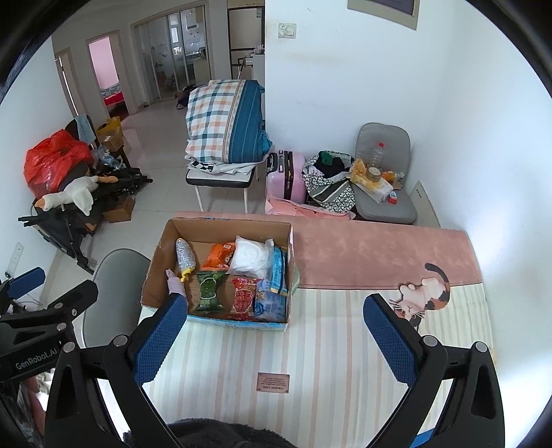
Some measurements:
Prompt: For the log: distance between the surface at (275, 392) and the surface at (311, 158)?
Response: About 1293 millimeters apart.

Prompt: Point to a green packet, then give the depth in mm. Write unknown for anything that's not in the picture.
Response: (207, 291), 480 millimeters

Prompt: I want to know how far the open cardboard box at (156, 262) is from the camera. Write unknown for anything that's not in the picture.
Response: 475 millimeters or so.

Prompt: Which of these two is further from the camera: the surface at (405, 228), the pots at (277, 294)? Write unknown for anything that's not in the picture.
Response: unknown

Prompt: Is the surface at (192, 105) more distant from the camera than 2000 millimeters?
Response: No.

